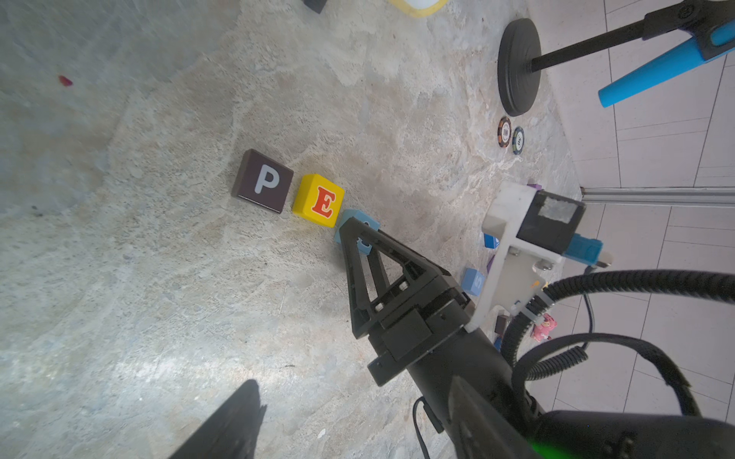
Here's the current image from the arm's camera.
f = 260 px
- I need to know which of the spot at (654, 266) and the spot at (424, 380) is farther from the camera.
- the spot at (654, 266)
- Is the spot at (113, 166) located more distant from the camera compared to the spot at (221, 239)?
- no
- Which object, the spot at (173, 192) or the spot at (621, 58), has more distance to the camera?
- the spot at (621, 58)
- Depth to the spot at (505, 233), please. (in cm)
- 15.9 cm
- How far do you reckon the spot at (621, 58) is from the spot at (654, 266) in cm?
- 50.1 cm
